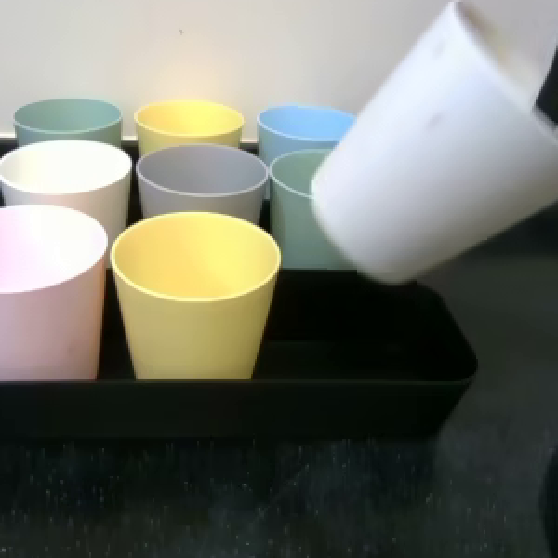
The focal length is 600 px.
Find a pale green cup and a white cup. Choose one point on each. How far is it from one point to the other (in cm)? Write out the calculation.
Pale green cup: pixel (309, 255), depth ≈ 34.6 cm
White cup: pixel (451, 162), depth ≈ 18.0 cm
Difference in the image plane ≈ 2.9 cm
Depth difference = 34.6 − 18.0 = 16.6 cm
Straight-line distance = √(difference in the image plane² + depth difference²) = √(2.9² + 16.6²) = 16.9 cm
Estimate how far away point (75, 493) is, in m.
0.263
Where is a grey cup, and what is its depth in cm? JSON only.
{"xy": [198, 177], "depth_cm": 36.3}
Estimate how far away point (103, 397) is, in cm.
26.6
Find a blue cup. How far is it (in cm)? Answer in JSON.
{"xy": [326, 121], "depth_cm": 44.5}
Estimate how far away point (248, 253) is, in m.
0.288
